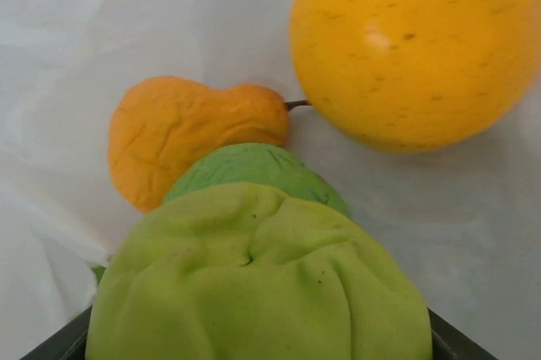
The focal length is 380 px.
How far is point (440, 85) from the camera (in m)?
0.099
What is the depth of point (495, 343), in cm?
12.0
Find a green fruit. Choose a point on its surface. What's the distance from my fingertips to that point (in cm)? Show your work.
Where the fingertips would meet: pixel (257, 309), depth ≈ 9.5 cm
Green fruit: pixel (255, 311), depth ≈ 6.3 cm
Ahead = object depth − fingertip depth = 6.3 − 9.5 = -3.2 cm
Right of the fingertips ≈ -0.1 cm
Down from the fingertips ≈ -1.1 cm
Total distance = √(ahead² + right² + down²) = √((-3.2)² + (-0.1)² + (-1.1)²) = 3.4 cm
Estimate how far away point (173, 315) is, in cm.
6.3
